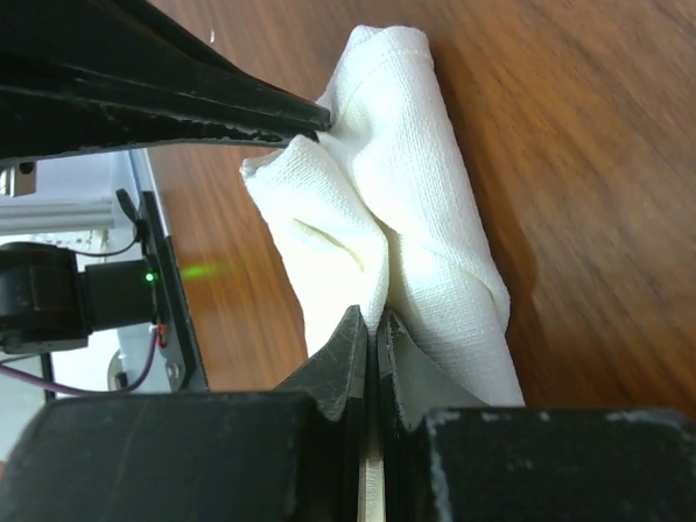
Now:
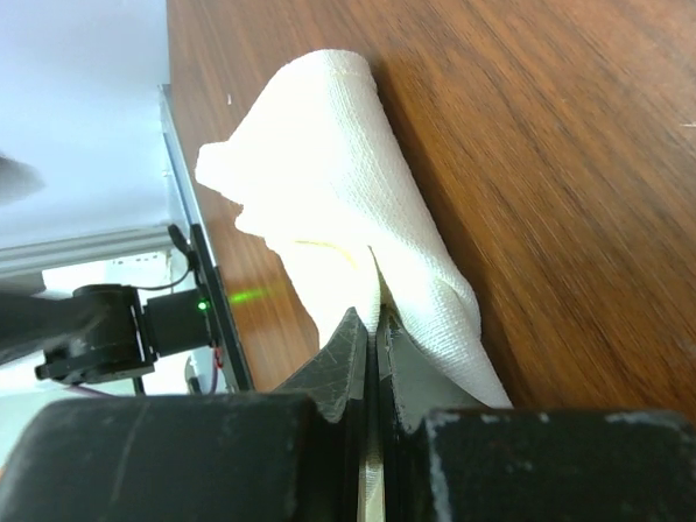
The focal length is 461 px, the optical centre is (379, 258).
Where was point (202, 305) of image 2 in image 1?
[149, 277]
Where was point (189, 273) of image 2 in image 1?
[135, 243]
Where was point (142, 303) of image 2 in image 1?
[80, 269]
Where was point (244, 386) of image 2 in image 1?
[191, 366]
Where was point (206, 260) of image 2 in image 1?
[158, 230]
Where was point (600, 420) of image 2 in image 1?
on the gripper
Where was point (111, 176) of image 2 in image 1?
hidden
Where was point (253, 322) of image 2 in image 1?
[210, 295]
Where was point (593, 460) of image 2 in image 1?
on the gripper
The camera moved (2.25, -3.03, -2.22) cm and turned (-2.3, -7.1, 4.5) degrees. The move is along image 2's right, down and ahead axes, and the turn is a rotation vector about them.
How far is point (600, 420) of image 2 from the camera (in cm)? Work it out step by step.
Same point in image 1: it moves with the camera, so can't triangulate
Estimated depth ≈ 3.3 cm
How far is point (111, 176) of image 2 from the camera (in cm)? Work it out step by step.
Same point in image 1: hidden, so can't triangulate
Estimated depth ≈ 65.9 cm
